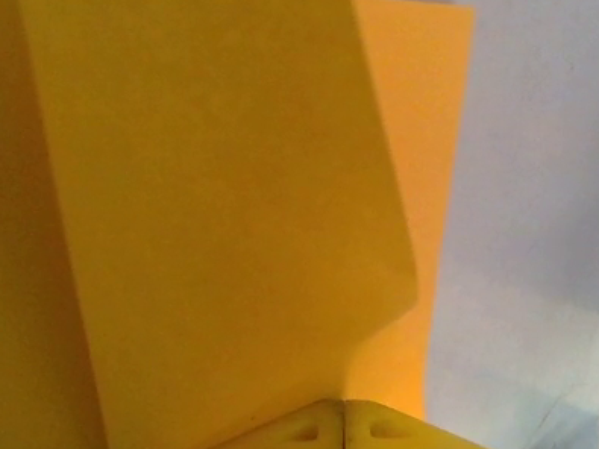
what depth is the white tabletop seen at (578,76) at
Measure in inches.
The camera is 5.0 inches from the white tabletop seen at (578,76).
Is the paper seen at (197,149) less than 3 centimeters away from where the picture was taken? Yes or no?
no
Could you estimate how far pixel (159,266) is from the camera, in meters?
About 0.063 meters.
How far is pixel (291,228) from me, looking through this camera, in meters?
0.074 meters, roughly.
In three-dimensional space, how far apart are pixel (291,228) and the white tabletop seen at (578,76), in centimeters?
Looks like 8.9 centimeters.
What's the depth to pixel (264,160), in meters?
Roughly 0.068 meters from the viewpoint.
